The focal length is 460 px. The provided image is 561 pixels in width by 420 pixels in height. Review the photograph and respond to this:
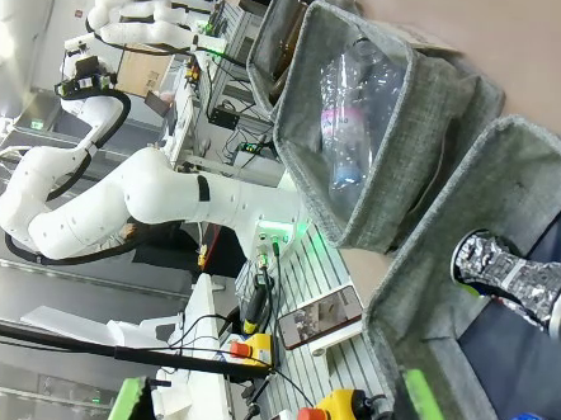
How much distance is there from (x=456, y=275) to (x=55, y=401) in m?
3.250

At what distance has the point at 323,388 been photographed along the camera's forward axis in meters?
0.788

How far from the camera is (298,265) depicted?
99.9 centimetres

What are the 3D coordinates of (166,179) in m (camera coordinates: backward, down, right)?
(-0.942, -0.066, -0.238)

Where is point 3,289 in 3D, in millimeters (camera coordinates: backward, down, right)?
(-3248, 614, -2283)

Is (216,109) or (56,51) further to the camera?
(56,51)

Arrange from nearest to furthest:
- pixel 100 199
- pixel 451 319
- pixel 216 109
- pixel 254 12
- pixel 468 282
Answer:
pixel 468 282
pixel 451 319
pixel 100 199
pixel 254 12
pixel 216 109

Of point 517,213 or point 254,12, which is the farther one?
point 254,12

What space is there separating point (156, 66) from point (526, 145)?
328.3cm

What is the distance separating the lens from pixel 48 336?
0.628m

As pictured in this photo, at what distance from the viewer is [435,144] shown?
405 mm

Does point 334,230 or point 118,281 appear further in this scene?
point 118,281

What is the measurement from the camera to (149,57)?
10.417 feet

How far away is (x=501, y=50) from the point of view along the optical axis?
407mm

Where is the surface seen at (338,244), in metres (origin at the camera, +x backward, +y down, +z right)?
(-0.456, 0.034, 0.058)

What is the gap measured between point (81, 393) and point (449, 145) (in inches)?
129.24

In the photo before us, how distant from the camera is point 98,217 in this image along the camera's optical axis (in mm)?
959

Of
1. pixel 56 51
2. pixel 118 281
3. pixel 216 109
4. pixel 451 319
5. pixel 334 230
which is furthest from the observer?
pixel 56 51

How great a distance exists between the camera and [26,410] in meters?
2.610

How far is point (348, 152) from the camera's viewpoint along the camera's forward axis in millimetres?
605

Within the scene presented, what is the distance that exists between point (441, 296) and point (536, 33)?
0.871 ft

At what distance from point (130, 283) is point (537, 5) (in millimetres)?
4068

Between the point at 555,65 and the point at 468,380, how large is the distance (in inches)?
11.26
